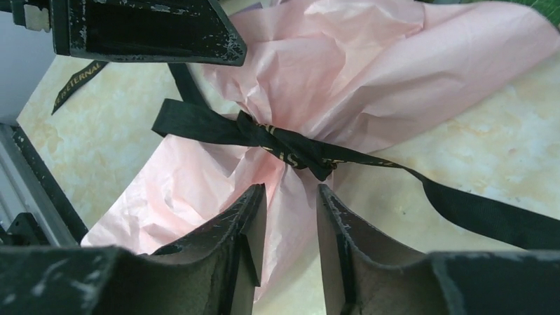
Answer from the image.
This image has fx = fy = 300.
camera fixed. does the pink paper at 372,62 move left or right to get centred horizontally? left
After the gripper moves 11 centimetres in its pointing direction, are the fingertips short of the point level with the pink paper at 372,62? No.
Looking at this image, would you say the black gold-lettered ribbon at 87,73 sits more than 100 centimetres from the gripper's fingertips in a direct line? No.
